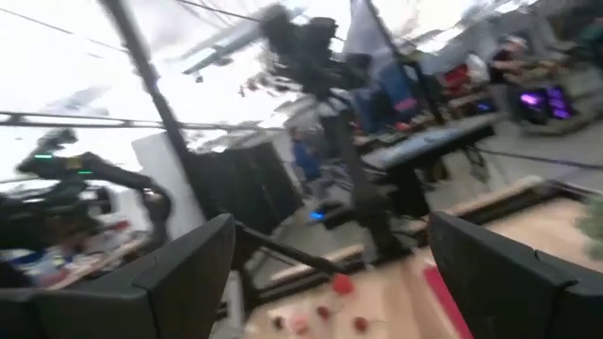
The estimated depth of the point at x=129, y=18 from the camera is 68.8cm.
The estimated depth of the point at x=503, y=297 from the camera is 7.1cm.
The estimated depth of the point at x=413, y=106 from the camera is 97.4cm.
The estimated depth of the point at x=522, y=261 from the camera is 6.7cm.
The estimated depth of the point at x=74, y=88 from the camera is 301.8cm.
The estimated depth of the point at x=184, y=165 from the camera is 71.9cm.
